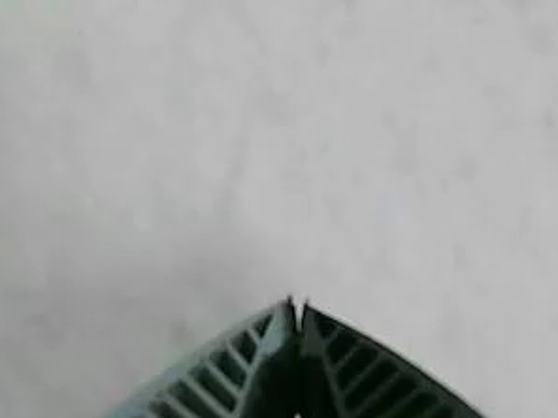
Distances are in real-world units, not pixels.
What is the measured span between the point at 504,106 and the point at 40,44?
96 mm

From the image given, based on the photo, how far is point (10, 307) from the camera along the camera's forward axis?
0.175 metres

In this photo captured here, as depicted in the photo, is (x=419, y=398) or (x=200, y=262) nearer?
(x=419, y=398)

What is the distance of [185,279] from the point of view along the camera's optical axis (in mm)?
172

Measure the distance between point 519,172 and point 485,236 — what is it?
0.048 feet

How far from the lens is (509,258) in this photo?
0.166 meters

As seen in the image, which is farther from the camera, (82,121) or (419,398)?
(82,121)

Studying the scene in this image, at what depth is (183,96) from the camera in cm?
17.5

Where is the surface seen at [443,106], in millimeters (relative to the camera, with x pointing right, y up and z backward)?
(33, 21, -169)

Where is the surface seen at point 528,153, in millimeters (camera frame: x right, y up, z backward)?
(50, 11, -167)

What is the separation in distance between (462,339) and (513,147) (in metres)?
0.040

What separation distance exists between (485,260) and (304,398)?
2.32 inches

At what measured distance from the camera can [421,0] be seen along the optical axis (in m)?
0.171

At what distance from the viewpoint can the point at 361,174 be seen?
17.0 cm

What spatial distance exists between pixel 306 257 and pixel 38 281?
0.176 feet

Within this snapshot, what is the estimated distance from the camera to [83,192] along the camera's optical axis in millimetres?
176

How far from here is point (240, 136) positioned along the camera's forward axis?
0.173 m

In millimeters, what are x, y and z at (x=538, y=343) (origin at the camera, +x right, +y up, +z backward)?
(51, -26, -164)

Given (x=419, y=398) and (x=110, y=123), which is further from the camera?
(x=110, y=123)

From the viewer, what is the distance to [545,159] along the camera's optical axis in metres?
0.166
